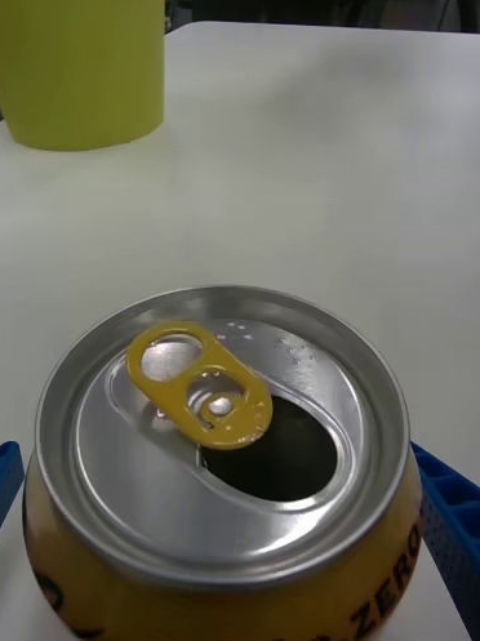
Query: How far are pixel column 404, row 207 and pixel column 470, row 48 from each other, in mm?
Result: 526mm
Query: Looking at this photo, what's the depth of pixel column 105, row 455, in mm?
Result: 73mm
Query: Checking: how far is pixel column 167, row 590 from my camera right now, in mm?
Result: 60mm
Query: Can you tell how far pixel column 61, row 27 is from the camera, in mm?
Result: 394mm
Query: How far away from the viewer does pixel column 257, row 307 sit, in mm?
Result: 97mm
